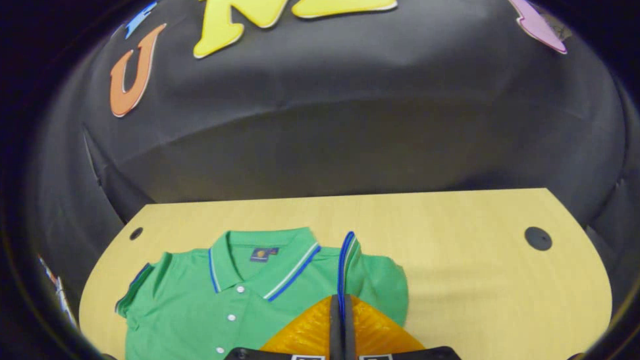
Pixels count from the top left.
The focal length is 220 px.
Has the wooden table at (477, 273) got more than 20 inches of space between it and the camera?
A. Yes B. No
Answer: B
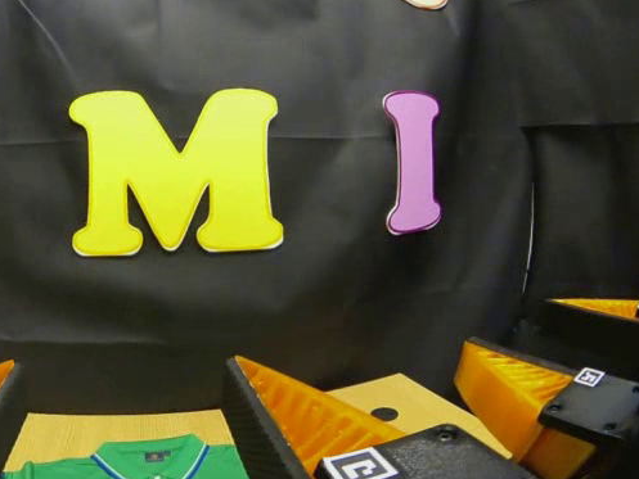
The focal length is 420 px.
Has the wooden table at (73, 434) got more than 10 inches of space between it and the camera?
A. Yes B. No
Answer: A
